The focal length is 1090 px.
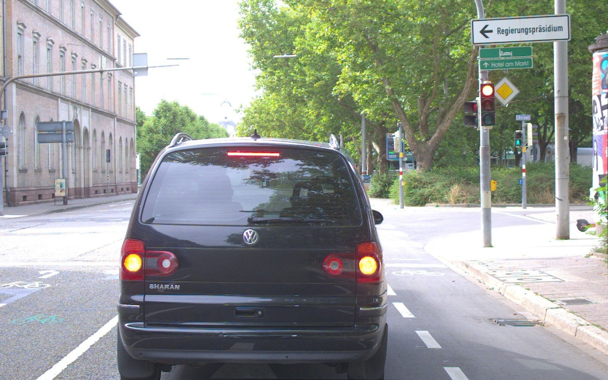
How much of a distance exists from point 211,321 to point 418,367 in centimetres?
259

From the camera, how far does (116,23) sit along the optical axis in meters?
77.5

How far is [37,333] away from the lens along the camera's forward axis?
396 inches

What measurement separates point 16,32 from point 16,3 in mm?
1302

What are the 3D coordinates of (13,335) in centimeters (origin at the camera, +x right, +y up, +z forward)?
(-267, -137, 1005)

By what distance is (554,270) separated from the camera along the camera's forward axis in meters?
15.5

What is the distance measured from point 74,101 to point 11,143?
21.2 meters

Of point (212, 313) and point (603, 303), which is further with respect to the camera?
point (603, 303)

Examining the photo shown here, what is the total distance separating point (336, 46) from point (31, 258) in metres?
33.7

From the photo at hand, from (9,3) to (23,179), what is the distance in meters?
8.11

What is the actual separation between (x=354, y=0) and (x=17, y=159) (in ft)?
59.2

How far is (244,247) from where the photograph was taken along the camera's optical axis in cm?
646

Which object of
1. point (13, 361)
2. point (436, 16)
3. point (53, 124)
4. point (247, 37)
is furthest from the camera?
point (247, 37)

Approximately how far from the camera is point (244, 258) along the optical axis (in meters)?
6.47

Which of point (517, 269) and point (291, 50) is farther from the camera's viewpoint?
point (291, 50)

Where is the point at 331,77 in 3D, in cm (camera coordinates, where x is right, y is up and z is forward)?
(172, 630, 6327)

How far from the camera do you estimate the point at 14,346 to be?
9366 millimetres

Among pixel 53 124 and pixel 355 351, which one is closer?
pixel 355 351

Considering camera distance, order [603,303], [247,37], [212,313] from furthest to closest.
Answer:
[247,37] → [603,303] → [212,313]

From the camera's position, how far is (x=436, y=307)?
1244 centimetres

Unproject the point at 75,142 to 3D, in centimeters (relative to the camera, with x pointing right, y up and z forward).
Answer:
(-1142, 220, 5466)

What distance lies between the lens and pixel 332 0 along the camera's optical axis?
42.9 m

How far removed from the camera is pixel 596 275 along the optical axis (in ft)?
47.7
